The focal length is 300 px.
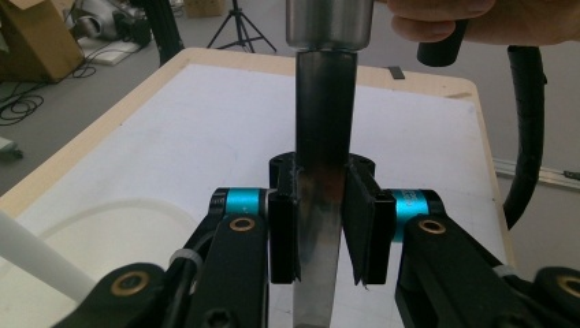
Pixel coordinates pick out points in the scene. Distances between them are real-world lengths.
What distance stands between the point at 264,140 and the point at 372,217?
13.59 inches

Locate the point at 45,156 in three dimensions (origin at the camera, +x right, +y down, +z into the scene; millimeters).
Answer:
(-1116, -34, 1344)

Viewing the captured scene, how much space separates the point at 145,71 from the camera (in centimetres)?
185.9

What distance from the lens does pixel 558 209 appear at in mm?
1219

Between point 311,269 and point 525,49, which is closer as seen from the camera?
point 311,269

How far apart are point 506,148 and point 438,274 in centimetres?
158.3

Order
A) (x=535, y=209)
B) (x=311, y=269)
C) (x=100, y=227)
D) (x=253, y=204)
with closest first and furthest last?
(x=253, y=204)
(x=311, y=269)
(x=100, y=227)
(x=535, y=209)

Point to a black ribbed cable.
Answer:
[524, 129]

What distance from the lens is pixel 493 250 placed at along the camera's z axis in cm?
28.7

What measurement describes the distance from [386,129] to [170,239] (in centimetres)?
31.1

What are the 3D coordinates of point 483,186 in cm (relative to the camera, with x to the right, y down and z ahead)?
(22.6, 2.7, 34.4)

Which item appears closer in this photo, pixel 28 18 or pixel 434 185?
pixel 434 185

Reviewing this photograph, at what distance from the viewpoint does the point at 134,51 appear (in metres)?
2.06

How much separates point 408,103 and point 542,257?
1063 mm

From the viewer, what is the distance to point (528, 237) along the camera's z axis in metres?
1.14

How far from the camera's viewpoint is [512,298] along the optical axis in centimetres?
4.9

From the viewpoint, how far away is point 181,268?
0.06m

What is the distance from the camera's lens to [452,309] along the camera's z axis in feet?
0.16
